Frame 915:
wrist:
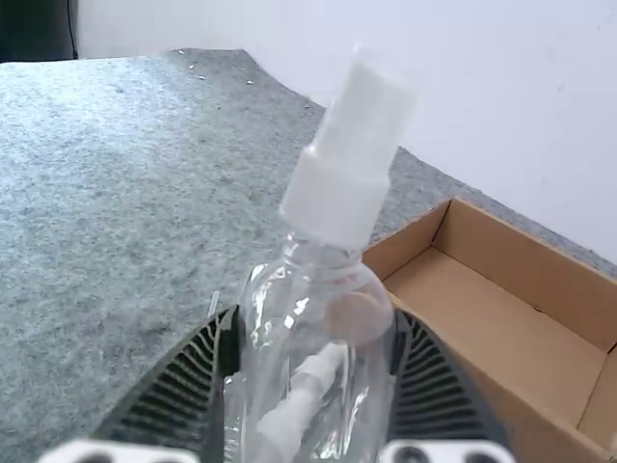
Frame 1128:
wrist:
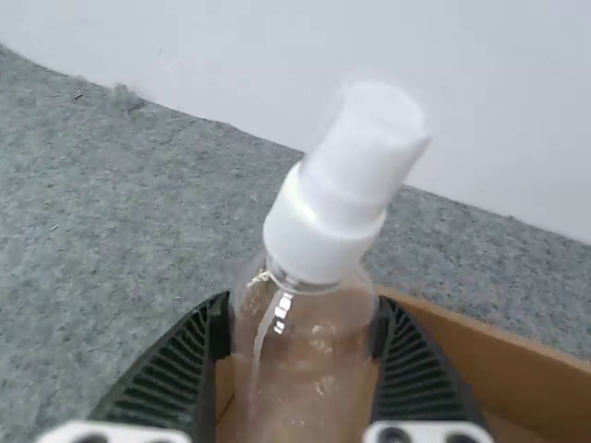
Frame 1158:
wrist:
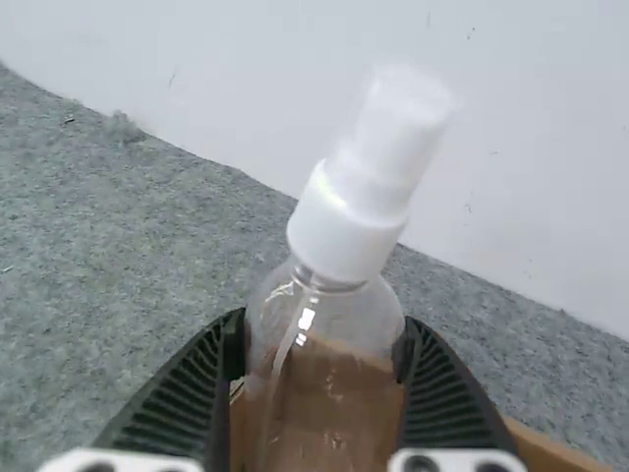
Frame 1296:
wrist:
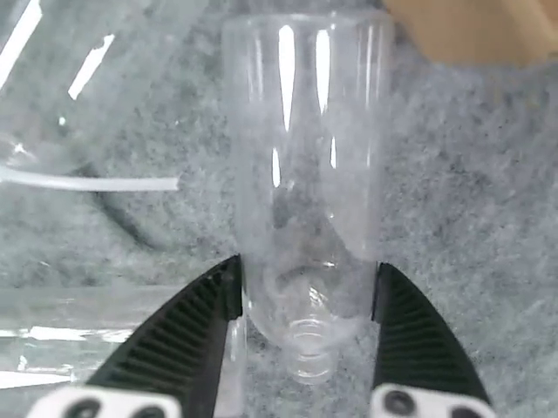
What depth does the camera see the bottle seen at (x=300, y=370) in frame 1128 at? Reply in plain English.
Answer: The camera is separated from the bottle seen at (x=300, y=370) in frame 1128 by 0.116 m.
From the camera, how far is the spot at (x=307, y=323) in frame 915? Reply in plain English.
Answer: The distance between the lens and the spot at (x=307, y=323) in frame 915 is 0.123 m.
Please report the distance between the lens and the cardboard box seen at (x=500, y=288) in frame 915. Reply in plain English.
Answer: Measured from the camera, the cardboard box seen at (x=500, y=288) in frame 915 is 0.354 m away.
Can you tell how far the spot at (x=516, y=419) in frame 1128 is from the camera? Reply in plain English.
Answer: The distance between the lens and the spot at (x=516, y=419) in frame 1128 is 0.186 m.
